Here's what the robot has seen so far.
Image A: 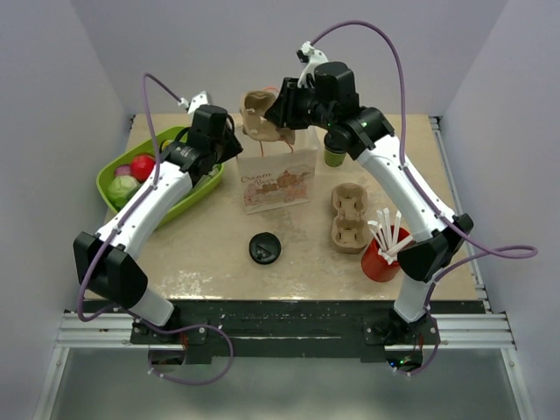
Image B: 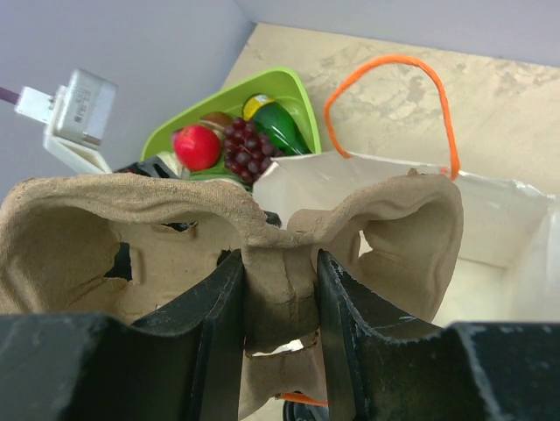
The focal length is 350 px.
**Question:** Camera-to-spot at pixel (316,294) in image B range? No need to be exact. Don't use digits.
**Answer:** five inches

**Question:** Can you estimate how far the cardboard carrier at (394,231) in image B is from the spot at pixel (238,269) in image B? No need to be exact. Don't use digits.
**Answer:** four inches

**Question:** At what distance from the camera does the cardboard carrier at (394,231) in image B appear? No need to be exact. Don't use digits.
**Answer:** seven inches

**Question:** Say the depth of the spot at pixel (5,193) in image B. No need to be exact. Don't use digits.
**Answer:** twenty-two inches

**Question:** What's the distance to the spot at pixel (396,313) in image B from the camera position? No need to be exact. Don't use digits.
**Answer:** three inches

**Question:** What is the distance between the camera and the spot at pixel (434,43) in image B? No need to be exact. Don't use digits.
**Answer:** twenty-one inches

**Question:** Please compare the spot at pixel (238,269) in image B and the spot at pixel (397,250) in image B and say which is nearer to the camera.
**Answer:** the spot at pixel (238,269) in image B

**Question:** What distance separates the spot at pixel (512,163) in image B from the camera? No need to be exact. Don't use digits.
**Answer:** eighteen inches

